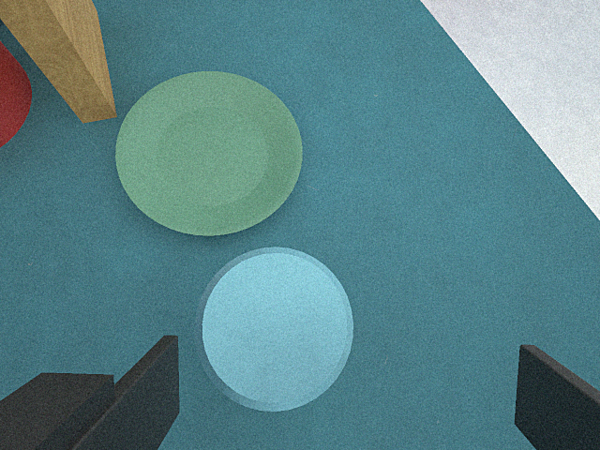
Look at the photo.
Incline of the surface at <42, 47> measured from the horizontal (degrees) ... 90°
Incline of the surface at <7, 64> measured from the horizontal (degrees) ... 90°
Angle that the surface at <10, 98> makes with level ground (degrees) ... 90°
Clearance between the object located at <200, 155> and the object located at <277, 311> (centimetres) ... 3.8 cm
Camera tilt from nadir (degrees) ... 18°
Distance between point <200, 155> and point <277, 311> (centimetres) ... 18.0 cm
